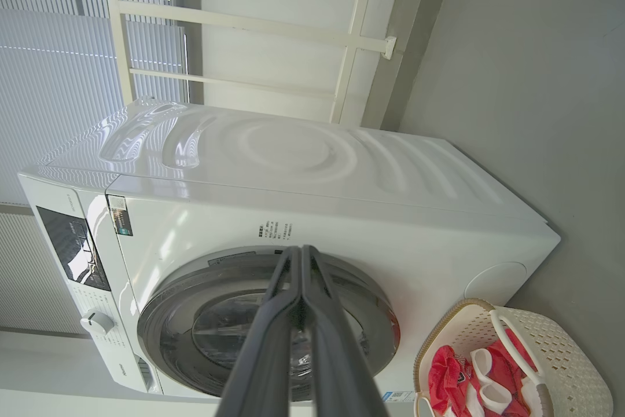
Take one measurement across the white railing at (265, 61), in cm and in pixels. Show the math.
Physical size ≈ 92.3 cm
Edge pixels: (117, 61), (353, 61)
Apparent size = 353 - 117 = 236 px
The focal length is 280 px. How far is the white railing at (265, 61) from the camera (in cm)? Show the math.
Distance = focal length * physical size / apparent size = 280 * 92.3 / 236 = 109.5 cm
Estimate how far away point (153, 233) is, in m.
0.436
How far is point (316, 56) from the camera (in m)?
1.199
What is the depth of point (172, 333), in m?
0.532
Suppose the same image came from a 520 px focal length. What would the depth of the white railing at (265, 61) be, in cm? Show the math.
Distance = focal length * physical size / apparent size = 520 * 92.3 / 236 = 203.4 cm
